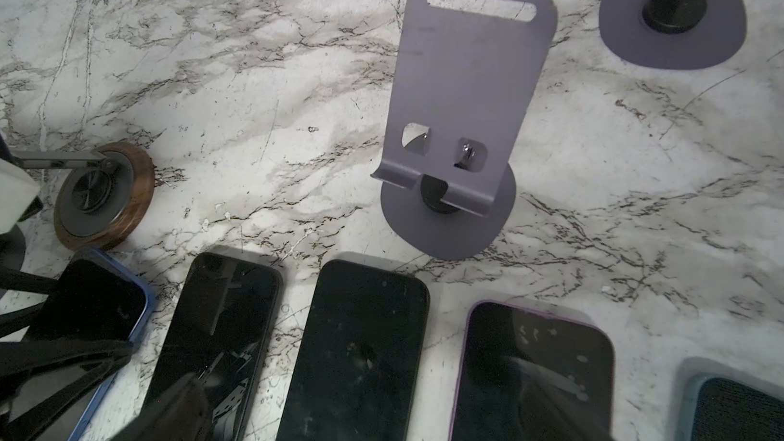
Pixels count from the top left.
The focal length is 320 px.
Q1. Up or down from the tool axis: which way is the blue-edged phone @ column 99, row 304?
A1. down

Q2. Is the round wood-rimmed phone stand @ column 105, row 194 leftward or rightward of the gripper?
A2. left

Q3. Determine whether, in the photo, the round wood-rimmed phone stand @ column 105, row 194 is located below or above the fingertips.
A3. above

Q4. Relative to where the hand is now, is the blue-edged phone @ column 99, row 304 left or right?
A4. left

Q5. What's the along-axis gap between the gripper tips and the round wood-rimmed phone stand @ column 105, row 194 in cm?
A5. 18.1

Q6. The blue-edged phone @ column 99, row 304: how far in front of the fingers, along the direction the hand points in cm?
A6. 11.8

